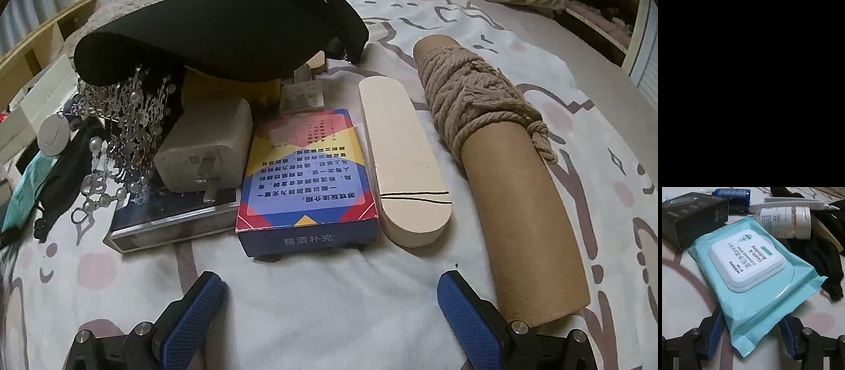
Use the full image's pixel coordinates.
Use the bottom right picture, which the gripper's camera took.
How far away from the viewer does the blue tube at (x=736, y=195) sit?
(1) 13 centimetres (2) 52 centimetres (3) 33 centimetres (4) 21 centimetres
4

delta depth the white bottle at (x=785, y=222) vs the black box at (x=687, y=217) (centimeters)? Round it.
3 centimetres

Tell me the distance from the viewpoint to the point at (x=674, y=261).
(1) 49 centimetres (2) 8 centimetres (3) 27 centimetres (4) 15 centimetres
4

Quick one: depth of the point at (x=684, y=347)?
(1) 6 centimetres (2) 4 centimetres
1

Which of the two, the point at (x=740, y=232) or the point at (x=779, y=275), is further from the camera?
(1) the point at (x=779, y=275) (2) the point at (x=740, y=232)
2

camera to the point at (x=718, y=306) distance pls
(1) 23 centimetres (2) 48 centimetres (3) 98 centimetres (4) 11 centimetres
4

